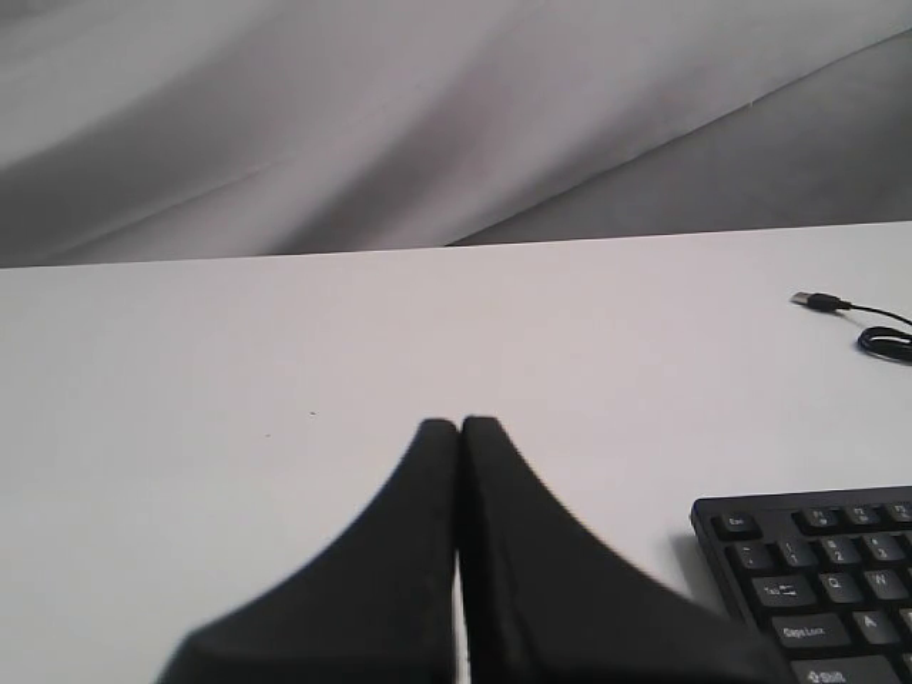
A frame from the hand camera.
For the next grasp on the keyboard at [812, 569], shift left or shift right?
Right.
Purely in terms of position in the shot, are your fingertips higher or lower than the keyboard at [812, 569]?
Higher.
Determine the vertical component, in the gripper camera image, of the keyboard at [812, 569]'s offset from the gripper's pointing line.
Down: 13.5 cm.
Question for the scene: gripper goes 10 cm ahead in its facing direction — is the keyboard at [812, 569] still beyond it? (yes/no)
Yes.
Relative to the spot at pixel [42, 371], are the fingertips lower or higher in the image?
Lower.
